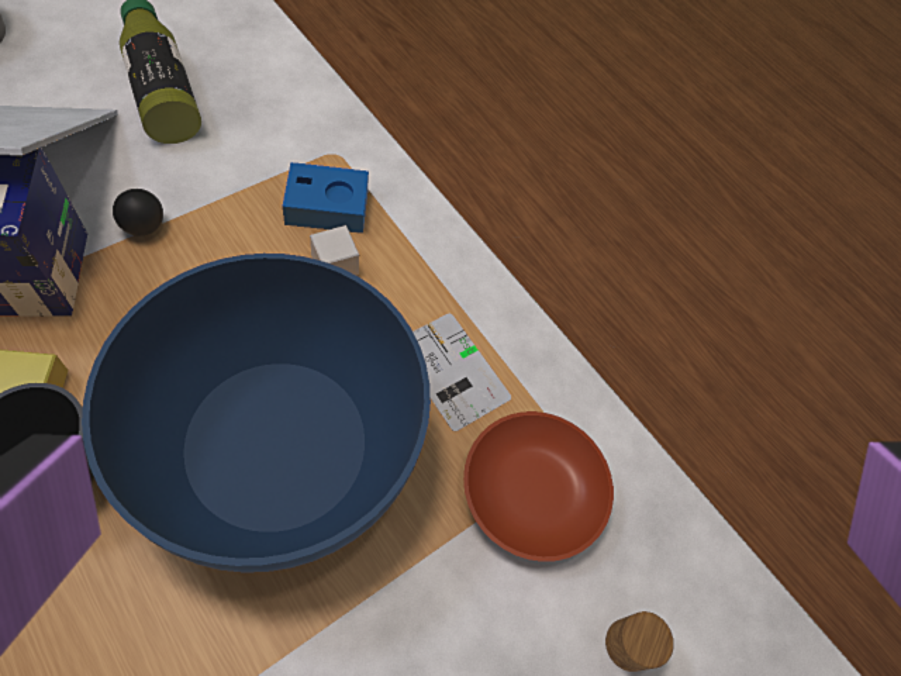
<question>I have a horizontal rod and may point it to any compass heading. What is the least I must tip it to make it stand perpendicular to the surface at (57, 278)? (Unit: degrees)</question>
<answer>0 deg</answer>
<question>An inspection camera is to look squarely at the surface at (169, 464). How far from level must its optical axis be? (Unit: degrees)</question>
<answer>42 deg</answer>
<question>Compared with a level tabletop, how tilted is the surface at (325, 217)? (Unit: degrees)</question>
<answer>88 deg</answer>
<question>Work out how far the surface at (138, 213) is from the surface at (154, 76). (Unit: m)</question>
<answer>0.129 metres</answer>
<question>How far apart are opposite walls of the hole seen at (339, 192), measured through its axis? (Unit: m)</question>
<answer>0.023 metres</answer>
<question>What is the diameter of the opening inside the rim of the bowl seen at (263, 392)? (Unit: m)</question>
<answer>0.189 metres</answer>
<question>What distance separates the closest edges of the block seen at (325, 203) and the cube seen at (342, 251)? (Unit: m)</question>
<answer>0.015 metres</answer>
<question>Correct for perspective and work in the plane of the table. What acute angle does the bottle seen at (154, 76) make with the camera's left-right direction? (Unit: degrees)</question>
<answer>68 deg</answer>
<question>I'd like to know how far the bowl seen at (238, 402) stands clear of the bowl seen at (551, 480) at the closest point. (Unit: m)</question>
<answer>0.046 metres</answer>
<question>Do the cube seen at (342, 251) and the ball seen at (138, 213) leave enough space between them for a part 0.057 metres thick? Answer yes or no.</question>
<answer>yes</answer>
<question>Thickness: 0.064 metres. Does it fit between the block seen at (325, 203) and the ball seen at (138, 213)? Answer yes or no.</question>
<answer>yes</answer>
